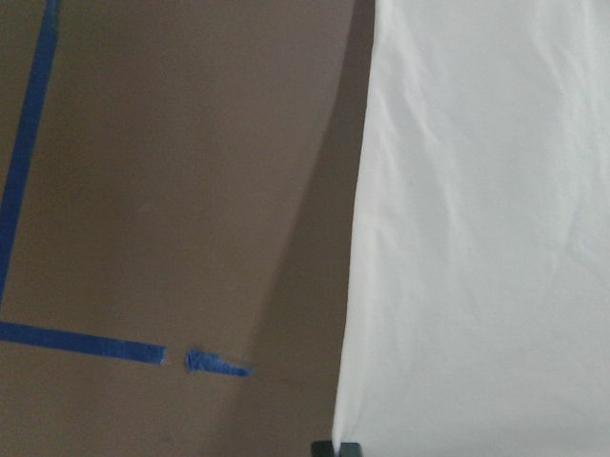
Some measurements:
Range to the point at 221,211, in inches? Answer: 9.7 inches
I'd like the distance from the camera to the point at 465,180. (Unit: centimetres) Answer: 26.2 centimetres
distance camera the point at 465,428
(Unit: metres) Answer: 0.247 metres
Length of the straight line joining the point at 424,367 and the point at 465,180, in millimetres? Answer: 111 millimetres
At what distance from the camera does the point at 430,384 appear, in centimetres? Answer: 24.8 centimetres
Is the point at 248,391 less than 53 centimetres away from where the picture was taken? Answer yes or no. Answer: yes
